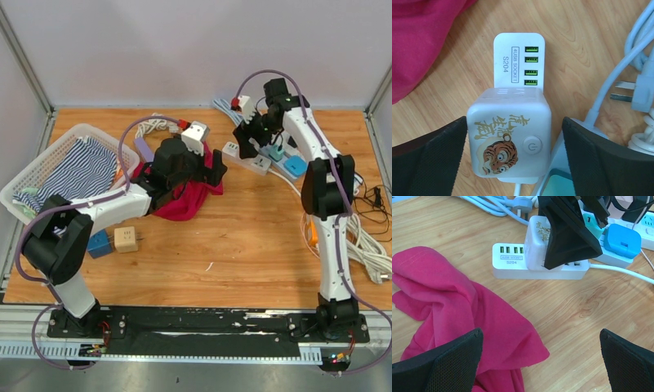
### I'm aiming for the blue plug near x=622, y=239: left or right from here?
Relative to my fingers, the blue plug near x=622, y=239 is on my right.

### Need the left-right offset of the red cloth near x=463, y=314 wrt the fingertips.
The off-center distance of the red cloth near x=463, y=314 from the gripper centerline is 3.2 in left.

### How deep is the blue plug near x=622, y=239 relative to the fingertips, in the gripper's pointing direction?
Looking down the gripper's axis, the fingertips are behind the blue plug near x=622, y=239 by 9.5 in.

### What is the remaining forward travel for the fingers to reach the red cloth near x=463, y=314?
Projected onto the approach axis, the distance from the fingertips to the red cloth near x=463, y=314 comes to 1.6 in.

